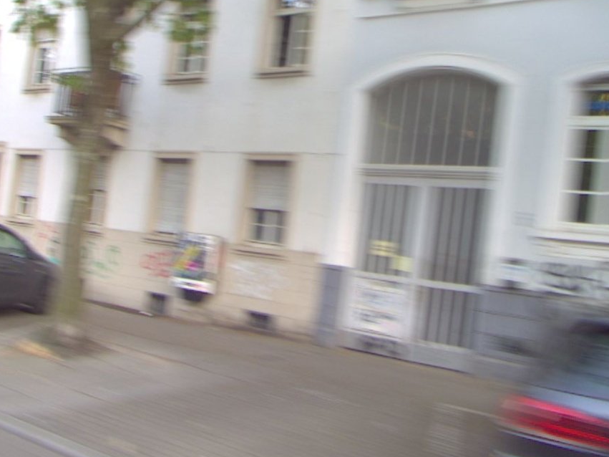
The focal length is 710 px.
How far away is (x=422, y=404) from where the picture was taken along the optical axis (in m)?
7.91

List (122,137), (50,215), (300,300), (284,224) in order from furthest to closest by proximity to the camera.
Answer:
(50,215)
(122,137)
(284,224)
(300,300)

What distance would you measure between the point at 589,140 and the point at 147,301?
355 inches

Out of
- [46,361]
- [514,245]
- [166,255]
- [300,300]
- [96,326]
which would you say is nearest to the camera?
[46,361]

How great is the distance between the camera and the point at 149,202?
47.3 ft

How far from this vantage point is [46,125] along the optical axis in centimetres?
1678

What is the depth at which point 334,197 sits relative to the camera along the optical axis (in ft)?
39.0

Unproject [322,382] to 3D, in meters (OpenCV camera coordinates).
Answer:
(0.21, 1.80, 8.50)

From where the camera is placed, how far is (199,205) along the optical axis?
13659mm

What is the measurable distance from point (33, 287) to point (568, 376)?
371 inches

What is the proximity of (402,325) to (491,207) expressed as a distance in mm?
2229

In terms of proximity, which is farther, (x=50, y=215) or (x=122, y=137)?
(x=50, y=215)

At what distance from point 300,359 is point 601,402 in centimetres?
693

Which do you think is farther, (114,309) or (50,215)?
(50,215)

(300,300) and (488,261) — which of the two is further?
(300,300)

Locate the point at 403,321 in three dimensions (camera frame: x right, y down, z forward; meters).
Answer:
(1.56, 1.42, 11.18)

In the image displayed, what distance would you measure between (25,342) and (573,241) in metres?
7.27

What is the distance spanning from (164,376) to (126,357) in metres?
0.75

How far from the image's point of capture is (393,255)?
1140cm

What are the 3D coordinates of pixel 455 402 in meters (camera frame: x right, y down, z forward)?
(1.77, 1.96, 8.25)

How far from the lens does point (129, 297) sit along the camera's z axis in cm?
1447

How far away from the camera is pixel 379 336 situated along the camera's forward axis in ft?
37.4

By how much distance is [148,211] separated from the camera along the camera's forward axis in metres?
14.4
